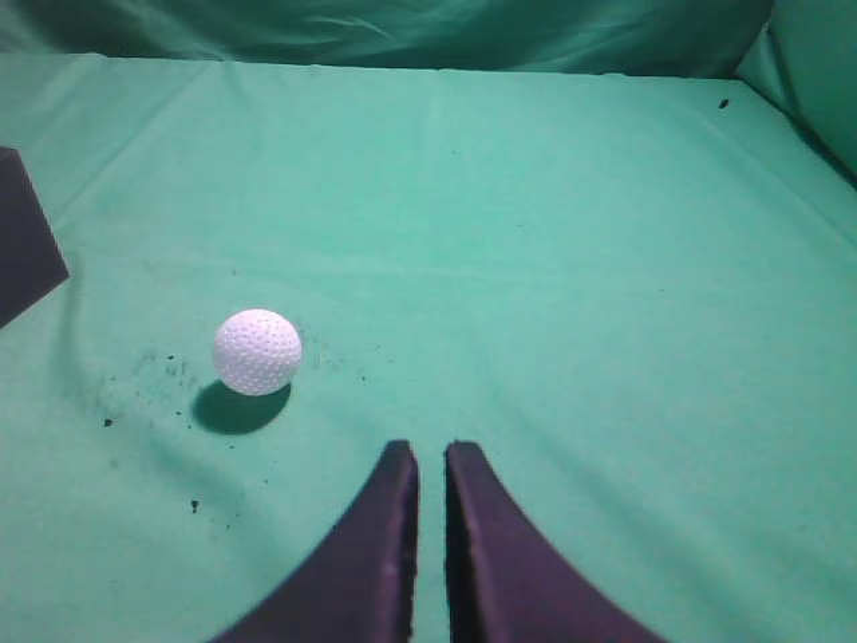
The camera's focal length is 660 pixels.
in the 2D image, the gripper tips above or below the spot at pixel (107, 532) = above
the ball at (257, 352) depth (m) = 0.282
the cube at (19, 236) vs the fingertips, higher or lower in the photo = higher
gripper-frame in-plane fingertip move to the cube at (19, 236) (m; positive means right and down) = -0.204, 0.039
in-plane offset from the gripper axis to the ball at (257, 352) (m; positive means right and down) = -0.069, 0.065
